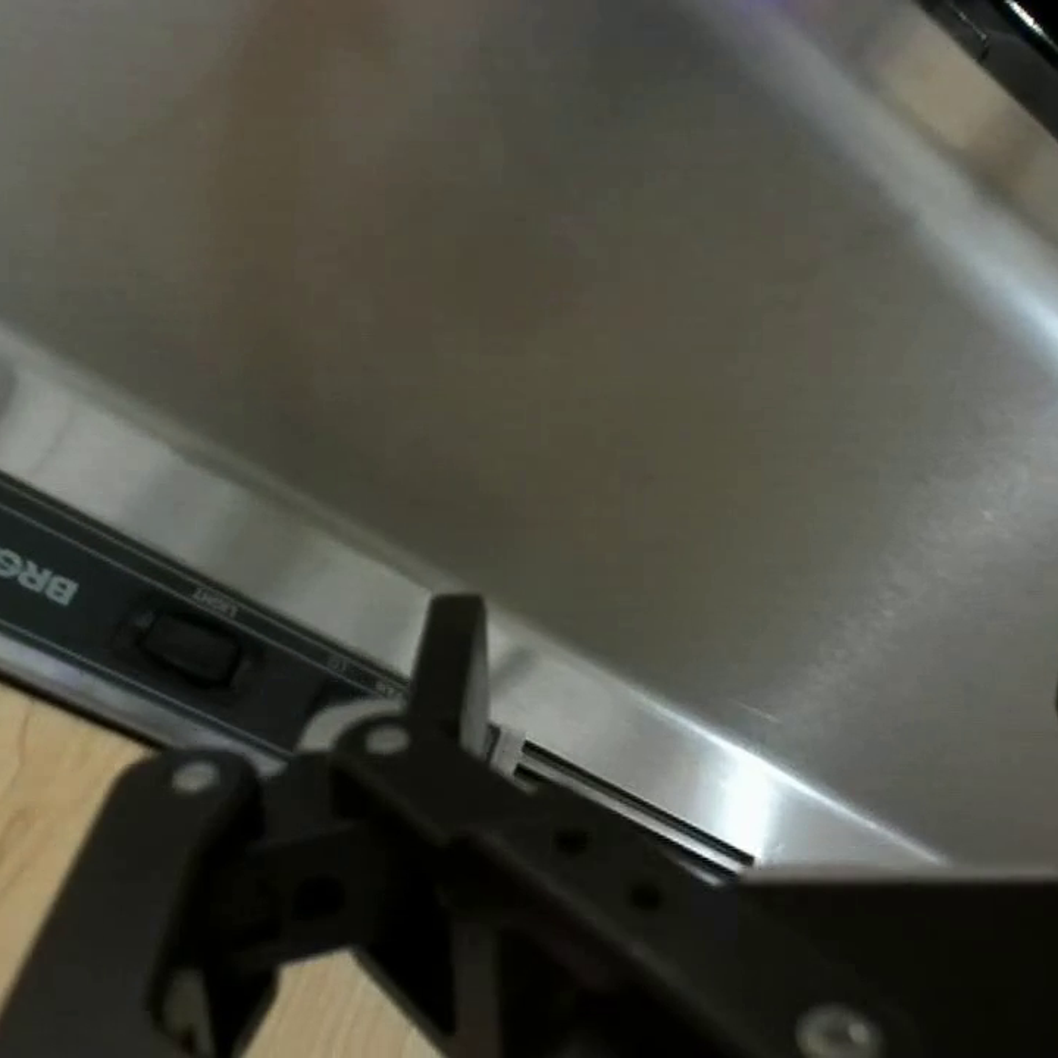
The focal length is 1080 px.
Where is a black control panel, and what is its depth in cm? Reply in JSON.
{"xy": [99, 587], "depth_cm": 23.6}
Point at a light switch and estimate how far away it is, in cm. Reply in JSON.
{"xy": [190, 648], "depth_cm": 24.1}
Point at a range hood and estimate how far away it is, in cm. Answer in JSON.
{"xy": [589, 368], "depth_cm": 22.1}
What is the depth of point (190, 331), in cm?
22.9
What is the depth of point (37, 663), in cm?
22.7
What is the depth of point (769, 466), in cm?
23.3
